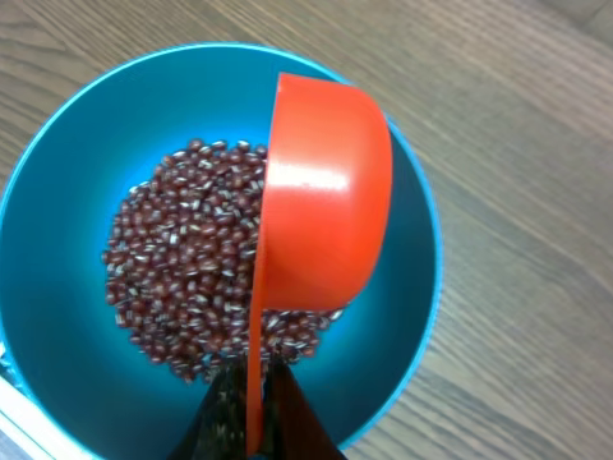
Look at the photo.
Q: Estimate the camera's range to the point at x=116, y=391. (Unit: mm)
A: 167 mm.
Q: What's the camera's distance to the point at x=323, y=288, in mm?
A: 106 mm.
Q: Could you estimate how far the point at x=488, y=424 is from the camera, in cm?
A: 25.0 cm.
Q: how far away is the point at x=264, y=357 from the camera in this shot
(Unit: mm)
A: 198 mm.
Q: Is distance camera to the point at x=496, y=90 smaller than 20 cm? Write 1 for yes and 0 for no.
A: 0
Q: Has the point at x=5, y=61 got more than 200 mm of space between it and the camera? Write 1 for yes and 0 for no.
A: 1
